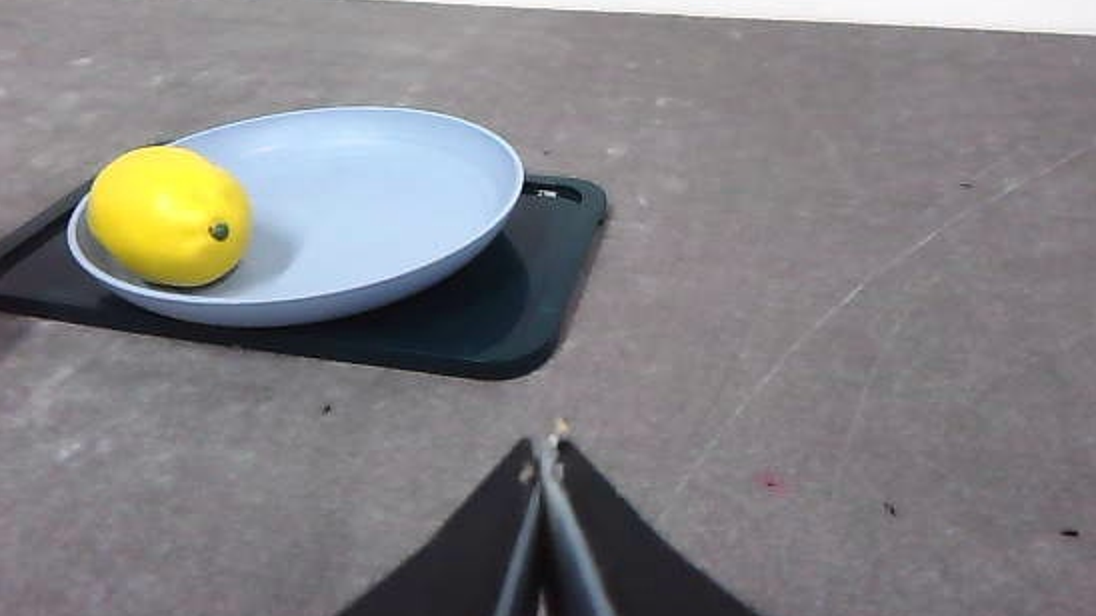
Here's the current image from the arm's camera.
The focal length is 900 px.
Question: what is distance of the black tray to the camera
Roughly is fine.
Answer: 14 inches

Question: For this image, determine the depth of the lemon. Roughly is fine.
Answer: 14 inches

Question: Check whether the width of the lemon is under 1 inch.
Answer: nope

